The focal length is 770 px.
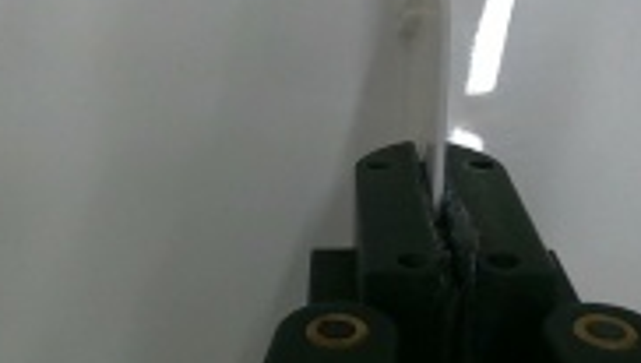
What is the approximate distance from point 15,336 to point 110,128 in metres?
0.047

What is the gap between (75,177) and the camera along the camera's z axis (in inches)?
6.28

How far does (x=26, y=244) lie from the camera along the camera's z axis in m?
0.160

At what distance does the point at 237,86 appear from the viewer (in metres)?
0.157

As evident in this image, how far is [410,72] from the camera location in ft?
0.500

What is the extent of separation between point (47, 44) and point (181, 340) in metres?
0.067

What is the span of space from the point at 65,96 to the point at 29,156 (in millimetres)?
14

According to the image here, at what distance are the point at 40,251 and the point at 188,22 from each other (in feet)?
0.184

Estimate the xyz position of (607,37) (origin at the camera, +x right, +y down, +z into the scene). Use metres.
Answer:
(0.060, -0.030, 0.156)

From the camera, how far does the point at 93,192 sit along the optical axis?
0.159 metres

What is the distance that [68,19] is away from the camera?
160 mm

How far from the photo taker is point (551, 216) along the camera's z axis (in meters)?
0.157

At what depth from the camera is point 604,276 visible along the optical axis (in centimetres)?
15.6

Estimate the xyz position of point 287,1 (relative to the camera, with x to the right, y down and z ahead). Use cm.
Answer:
(-0.7, -3.7, 15.6)

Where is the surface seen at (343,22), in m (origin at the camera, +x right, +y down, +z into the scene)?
(0.005, -0.032, 0.155)

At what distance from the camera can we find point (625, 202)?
6.14 inches

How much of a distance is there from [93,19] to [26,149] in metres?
0.030

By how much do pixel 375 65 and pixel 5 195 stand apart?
0.081 metres
